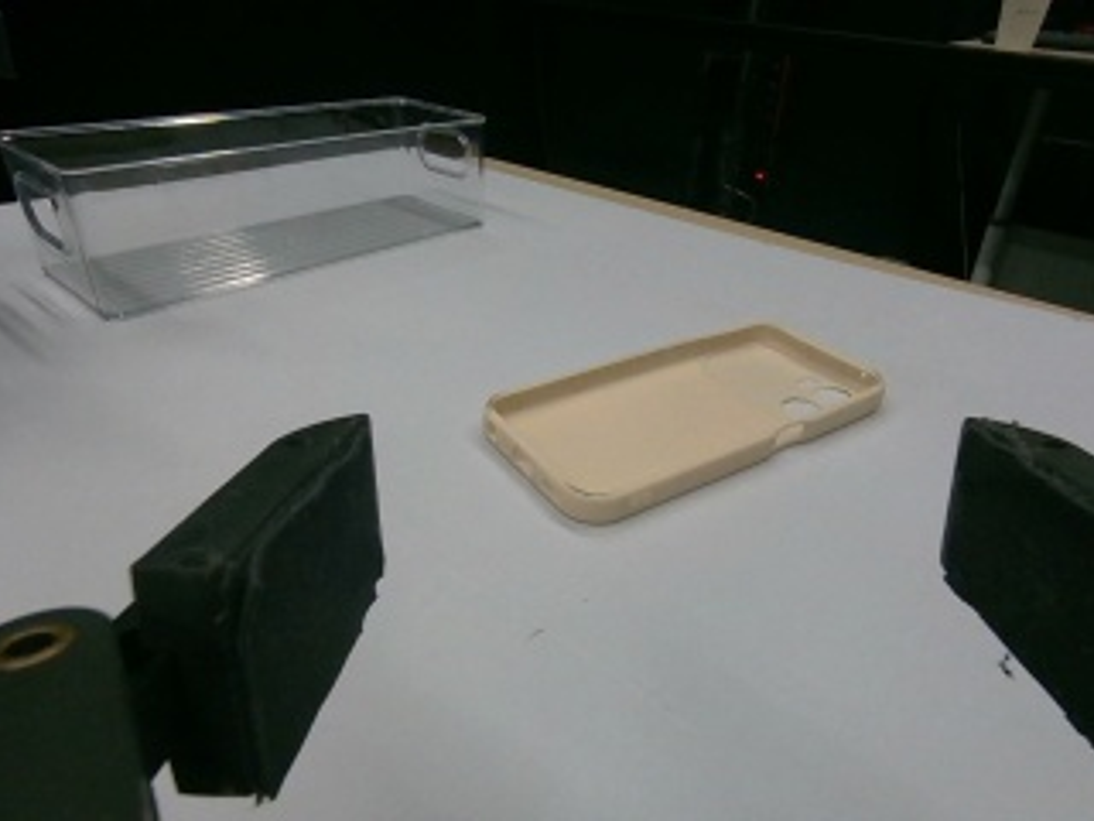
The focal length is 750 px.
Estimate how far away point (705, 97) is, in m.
1.661
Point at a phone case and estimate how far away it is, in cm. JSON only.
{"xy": [620, 436], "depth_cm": 29.8}
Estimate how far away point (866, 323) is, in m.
0.413
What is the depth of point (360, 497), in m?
0.085
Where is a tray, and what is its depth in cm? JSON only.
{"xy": [182, 206], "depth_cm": 37.1}
